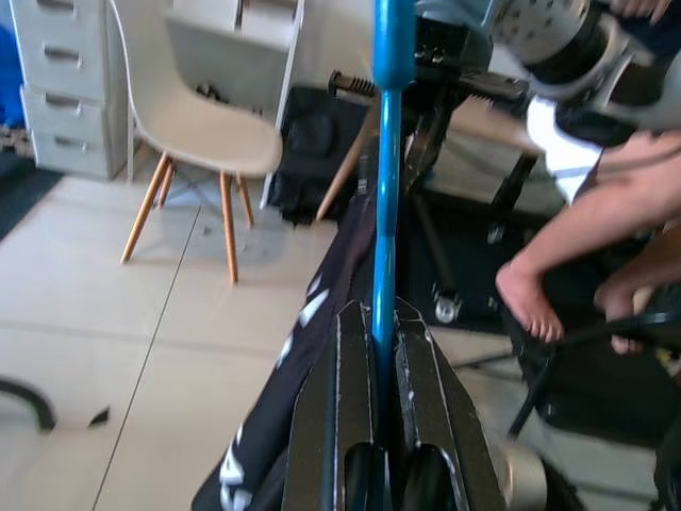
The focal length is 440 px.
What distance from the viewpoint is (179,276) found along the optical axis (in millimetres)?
1210

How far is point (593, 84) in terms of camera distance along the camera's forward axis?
1.012ft

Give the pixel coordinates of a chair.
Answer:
(201, 137)

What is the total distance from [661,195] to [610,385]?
0.380 meters

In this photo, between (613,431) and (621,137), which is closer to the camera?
(621,137)

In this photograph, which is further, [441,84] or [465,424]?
[441,84]

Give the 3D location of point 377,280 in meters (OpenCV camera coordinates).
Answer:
(0.007, 0.005, 0.087)

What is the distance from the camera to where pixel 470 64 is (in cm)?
27.0

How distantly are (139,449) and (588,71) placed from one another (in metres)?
0.950

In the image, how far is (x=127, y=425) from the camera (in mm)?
878

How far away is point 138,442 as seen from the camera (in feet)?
2.816

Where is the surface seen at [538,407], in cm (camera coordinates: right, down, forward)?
(38.2, 29.8, 84.0)

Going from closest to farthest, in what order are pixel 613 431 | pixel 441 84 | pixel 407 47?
pixel 407 47 < pixel 441 84 < pixel 613 431

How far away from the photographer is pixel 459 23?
0.264 m

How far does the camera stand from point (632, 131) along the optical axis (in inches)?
12.83

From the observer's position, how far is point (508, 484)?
341 mm

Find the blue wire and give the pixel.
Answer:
(383, 213)

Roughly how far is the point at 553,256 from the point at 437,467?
938 mm
